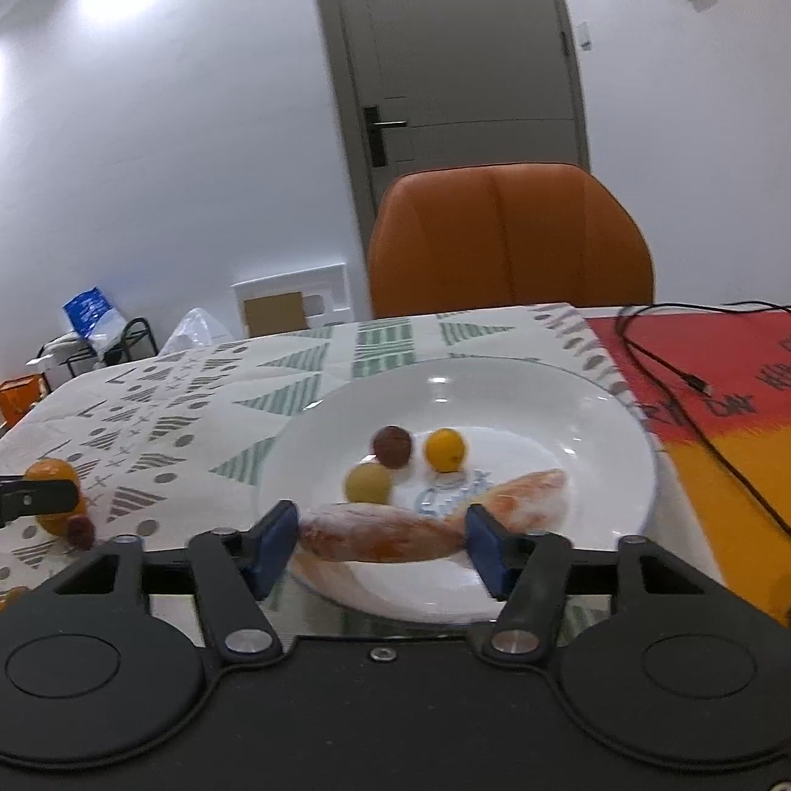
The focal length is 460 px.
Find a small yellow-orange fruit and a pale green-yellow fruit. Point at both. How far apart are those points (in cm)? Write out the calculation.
Small yellow-orange fruit: at (445, 449), depth ≈ 25.1 cm
Pale green-yellow fruit: at (367, 482), depth ≈ 23.2 cm
Offset across the image ≈ 4.5 cm
Depth offset = 25.1 − 23.2 = 1.9 cm
Distance = √(offset across the image² + depth offset²) = √(4.5² + 1.9²) = 4.9 cm
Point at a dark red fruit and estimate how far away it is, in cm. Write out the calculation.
Position in the image: (392, 446)
Edge pixels: (373, 436), (412, 457)
Span in pixels = √((412 − 373)² + (457 − 436)²) = 44 px
Real span ≈ 2.6 cm
Depth = focal length × real span ÷ span in pixels = 460 × 2.6 ÷ 44 = 27.2 cm
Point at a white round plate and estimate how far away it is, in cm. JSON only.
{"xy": [602, 426], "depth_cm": 23.0}
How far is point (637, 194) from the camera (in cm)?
109.6
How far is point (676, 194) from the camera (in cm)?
88.1
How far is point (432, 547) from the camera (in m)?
0.122
